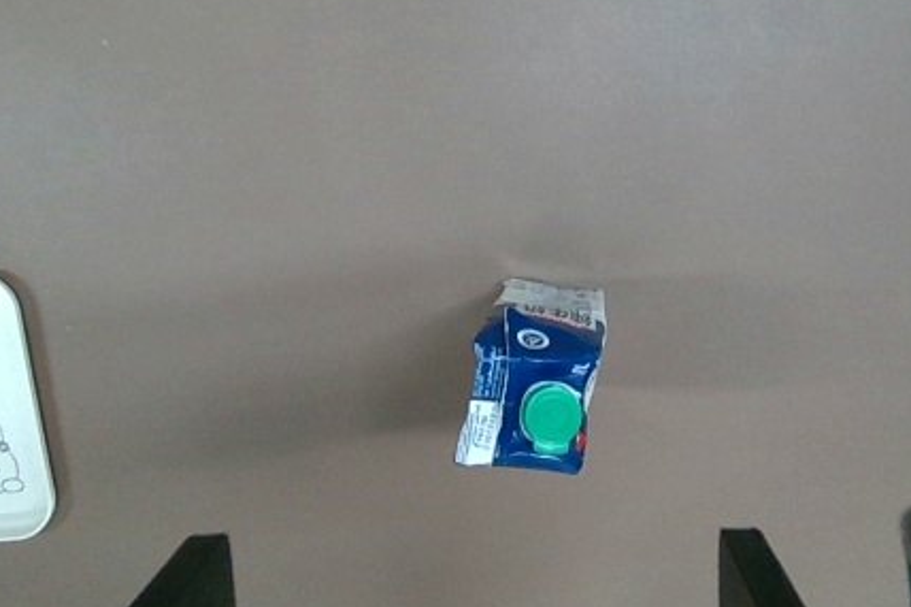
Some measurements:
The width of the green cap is 3.2 centimetres.
